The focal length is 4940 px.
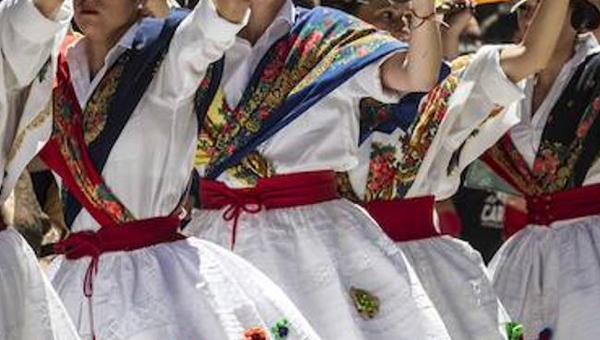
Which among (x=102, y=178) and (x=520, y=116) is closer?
(x=102, y=178)

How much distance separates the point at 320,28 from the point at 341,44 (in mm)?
82

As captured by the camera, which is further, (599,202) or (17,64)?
(599,202)

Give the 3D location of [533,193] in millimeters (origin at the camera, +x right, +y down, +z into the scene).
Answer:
(689, 69, 14575)

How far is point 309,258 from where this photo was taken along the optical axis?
526 inches

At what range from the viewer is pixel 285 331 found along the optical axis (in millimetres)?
12505

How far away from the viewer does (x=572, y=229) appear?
14466mm

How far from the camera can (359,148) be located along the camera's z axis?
14.2m

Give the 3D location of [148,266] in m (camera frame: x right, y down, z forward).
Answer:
(-0.38, 0.24, 12.35)

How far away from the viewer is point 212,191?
44.2 feet

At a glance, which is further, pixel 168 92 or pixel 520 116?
pixel 520 116

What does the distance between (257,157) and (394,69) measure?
0.44 metres

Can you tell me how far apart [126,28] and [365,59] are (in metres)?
1.07

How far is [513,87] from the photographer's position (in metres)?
13.7

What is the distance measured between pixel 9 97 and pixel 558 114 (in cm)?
313

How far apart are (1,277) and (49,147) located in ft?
3.47

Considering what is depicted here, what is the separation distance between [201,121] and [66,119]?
0.54 metres

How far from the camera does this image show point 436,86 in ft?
46.7

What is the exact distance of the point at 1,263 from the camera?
38.0 ft

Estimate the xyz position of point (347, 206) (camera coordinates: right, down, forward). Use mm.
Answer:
(131, 100, 13638)

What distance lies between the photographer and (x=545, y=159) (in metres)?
14.5
